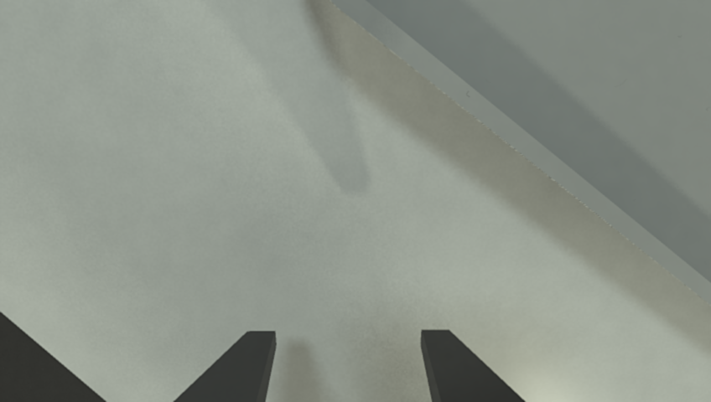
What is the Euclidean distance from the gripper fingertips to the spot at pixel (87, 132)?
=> Approximately 79 mm.
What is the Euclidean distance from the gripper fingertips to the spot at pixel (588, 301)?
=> Approximately 74 mm.
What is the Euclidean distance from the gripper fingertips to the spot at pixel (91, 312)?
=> Approximately 77 mm.
